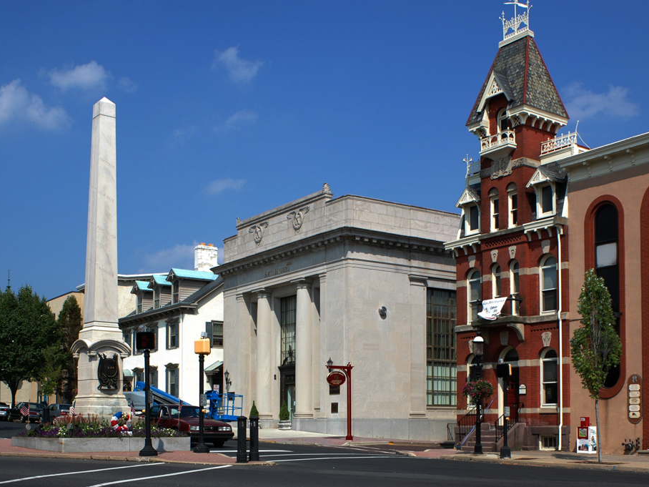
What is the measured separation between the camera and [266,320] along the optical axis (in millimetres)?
50357

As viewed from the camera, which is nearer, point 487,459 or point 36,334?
point 487,459

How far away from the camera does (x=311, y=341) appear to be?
46.6m

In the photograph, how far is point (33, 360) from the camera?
68.0 meters

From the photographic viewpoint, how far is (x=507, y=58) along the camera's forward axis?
38.7 m

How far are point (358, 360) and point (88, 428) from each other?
815 inches

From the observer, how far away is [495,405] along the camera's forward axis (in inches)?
1403

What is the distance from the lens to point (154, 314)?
63.5 metres

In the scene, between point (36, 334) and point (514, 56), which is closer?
point (514, 56)

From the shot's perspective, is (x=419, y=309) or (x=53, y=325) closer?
(x=419, y=309)

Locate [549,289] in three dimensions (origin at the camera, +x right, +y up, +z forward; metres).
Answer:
(9.51, -1.97, 34.12)

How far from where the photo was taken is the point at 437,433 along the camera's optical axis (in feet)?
149

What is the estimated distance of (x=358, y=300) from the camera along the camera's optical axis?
43681mm

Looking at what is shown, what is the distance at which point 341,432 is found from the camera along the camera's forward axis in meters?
42.6

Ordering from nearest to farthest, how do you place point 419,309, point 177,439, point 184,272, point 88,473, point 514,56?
point 88,473 → point 177,439 → point 514,56 → point 419,309 → point 184,272

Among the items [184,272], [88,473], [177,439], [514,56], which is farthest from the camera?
[184,272]

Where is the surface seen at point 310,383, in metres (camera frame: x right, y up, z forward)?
(-0.80, -8.01, 46.16)

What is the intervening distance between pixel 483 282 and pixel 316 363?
42.8 feet

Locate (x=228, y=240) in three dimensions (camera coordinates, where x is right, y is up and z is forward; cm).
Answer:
(-655, 19, 5502)

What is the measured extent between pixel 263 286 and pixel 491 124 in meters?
19.3

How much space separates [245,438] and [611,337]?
13358 millimetres

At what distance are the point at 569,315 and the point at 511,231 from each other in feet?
15.5

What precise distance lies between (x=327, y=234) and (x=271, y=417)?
12.8 metres
